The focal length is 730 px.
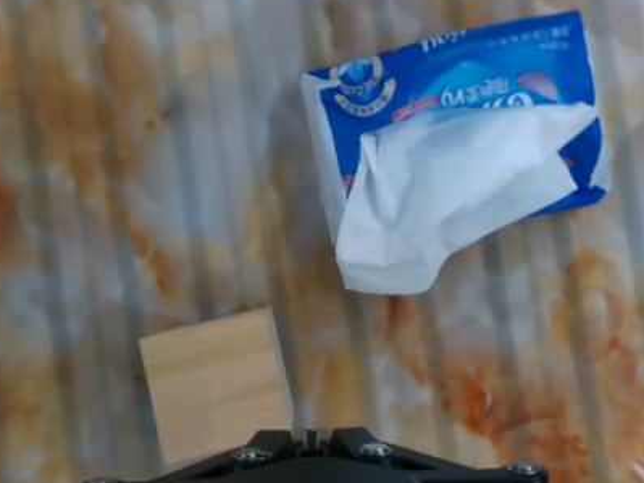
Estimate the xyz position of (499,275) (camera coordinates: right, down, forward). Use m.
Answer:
(0.098, 0.019, 0.403)

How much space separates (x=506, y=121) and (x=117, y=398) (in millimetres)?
249

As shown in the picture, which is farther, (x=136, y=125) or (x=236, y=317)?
(x=136, y=125)

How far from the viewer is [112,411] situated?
0.395 m

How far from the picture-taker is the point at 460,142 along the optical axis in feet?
1.152

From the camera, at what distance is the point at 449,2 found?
410mm

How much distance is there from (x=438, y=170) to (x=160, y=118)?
15.8 centimetres

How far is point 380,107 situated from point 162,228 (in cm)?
13.9

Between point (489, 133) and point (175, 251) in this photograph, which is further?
point (175, 251)

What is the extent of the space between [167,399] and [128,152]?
5.62 inches

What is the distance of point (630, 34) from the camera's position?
41.1 centimetres

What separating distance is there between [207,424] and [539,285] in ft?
0.641

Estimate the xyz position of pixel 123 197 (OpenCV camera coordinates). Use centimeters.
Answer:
(-10.9, -2.4, 40.2)

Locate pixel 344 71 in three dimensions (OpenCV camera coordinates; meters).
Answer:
(0.012, -0.090, 0.388)

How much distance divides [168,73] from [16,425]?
0.685 feet

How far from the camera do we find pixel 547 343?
15.82 inches

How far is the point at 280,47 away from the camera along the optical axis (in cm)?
40.7

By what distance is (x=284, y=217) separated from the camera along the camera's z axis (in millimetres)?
403

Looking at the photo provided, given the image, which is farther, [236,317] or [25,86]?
[25,86]

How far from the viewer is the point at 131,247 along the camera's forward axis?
400 mm

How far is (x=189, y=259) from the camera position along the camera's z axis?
0.401m
